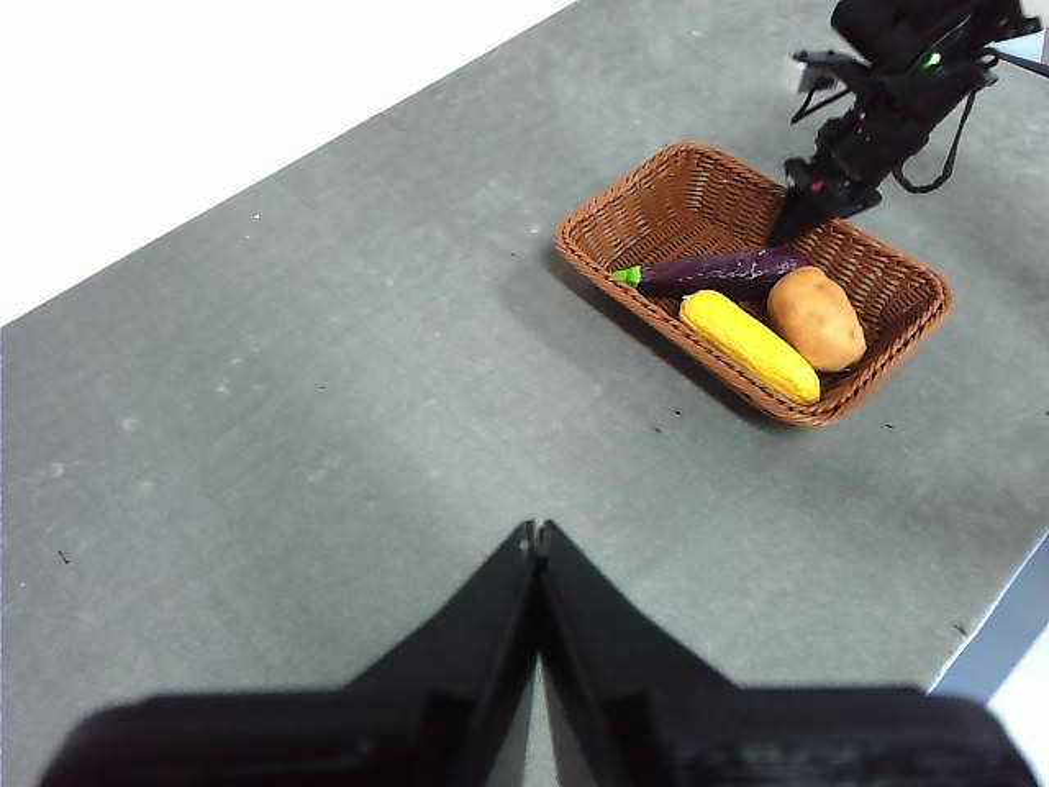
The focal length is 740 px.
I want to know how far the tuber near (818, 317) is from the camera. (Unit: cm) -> 59 centimeters
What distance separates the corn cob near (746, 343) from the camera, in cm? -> 59 centimeters
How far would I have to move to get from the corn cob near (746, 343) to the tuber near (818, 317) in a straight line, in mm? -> 62 millimeters
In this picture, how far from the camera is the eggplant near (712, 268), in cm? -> 65 centimeters
